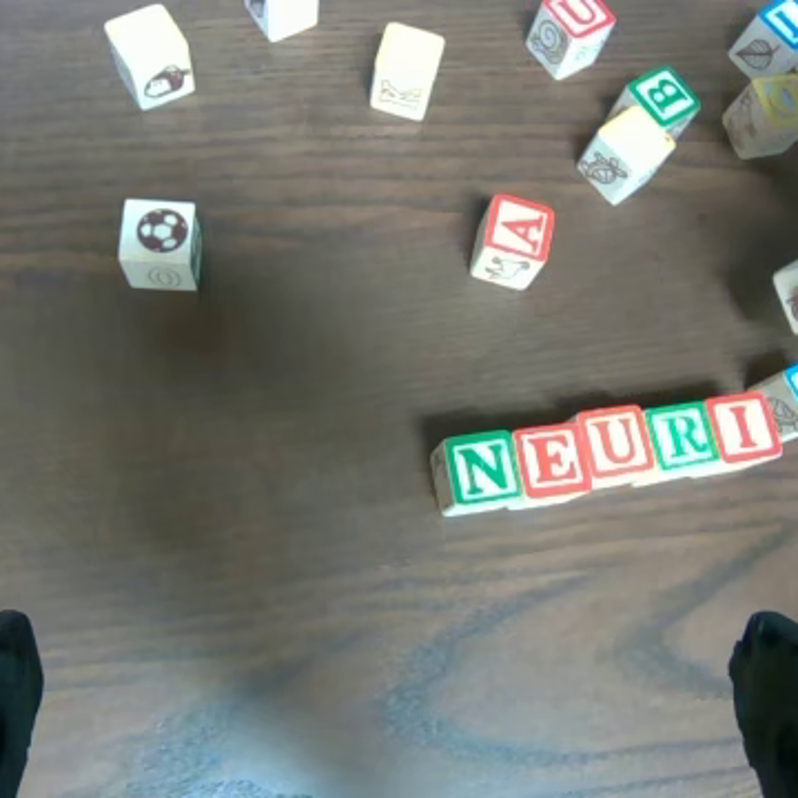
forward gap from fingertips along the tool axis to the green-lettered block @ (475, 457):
0.186 meters
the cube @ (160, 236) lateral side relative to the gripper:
left
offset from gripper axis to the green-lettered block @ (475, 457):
right 0.039 meters, down 0.080 meters
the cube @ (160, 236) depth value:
0.308 meters
